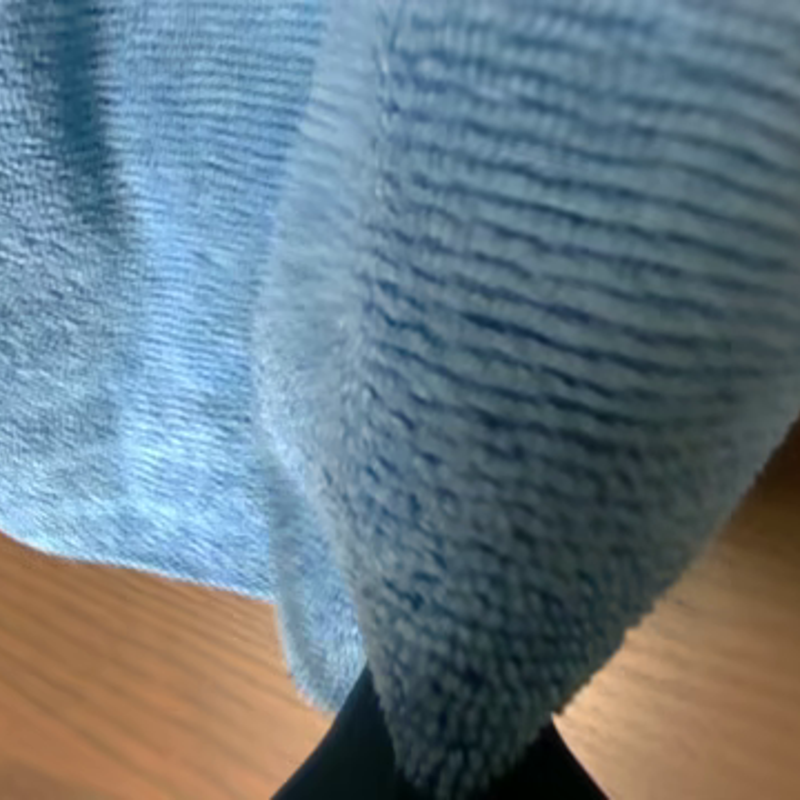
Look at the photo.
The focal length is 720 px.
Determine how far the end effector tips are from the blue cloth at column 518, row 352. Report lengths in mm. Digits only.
49
